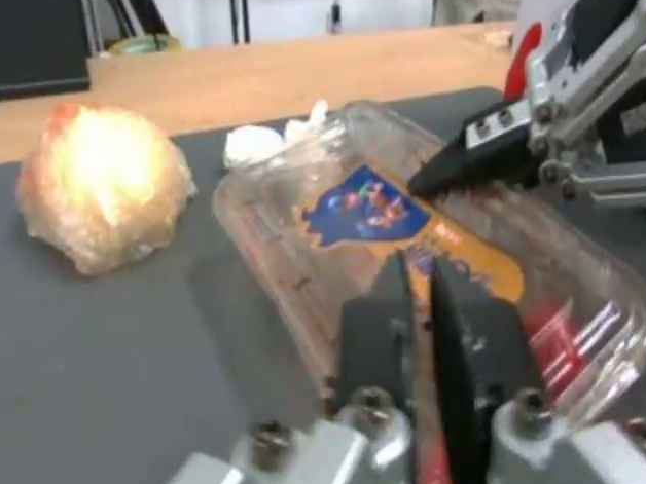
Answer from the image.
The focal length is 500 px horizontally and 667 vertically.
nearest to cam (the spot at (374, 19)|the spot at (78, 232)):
the spot at (78, 232)
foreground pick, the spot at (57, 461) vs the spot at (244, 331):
the spot at (57, 461)
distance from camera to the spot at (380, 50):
69.3 cm
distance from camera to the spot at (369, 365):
10.3 cm
